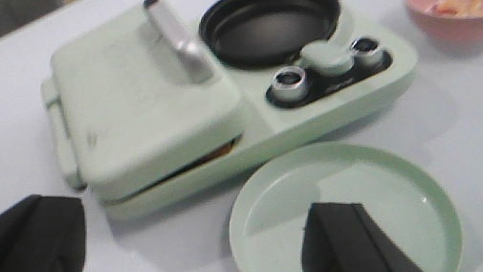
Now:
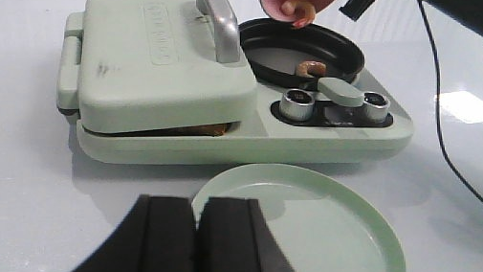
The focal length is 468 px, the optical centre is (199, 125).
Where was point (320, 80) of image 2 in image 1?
[303, 52]
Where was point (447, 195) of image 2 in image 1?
[475, 104]
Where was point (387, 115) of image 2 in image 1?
[384, 53]
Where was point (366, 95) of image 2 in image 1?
[355, 46]
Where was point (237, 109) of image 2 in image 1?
[233, 125]
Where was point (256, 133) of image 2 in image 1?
[262, 134]
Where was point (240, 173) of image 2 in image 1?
[264, 174]
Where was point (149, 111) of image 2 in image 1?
[151, 165]
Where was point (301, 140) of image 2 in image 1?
[308, 121]
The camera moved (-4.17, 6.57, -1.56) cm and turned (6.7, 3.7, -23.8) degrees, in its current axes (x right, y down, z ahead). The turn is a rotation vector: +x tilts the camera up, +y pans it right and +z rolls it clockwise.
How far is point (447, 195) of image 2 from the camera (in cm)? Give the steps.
Match in image 1: (475, 104)
Lens distortion: small
Corrected for the turn = (475, 104) rotated by (-6.7, -3.7, 23.8) degrees = (415, 262)
Disparity in y = 262 - 195 = 67 px
Pixels from centre = 262 - 125 = 137 px
Depth = (focal length * move down - pixels from centre * move ahead) / disparity = (468 * 6.57 - 137 * (-1.56)) / 67 = (3074.76 - (-213.72)) / 67 = 3288.48 / 67 = 49.1 cm
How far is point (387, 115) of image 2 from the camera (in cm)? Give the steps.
Match in image 1: (384, 53)
Lens distortion: small
Corrected for the turn = (384, 53) rotated by (-6.7, -3.7, 23.8) degrees = (352, 180)
Disparity in y = 180 - 115 = 65 px
Pixels from centre = 180 - 125 = 55 px
Depth = (focal length * move down - pixels from centre * move ahead) / disparity = (468 * 6.57 - 55 * (-1.56)) / 65 = (3074.76 - (-85.8)) / 65 = 3160.56 / 65 = 48.6 cm
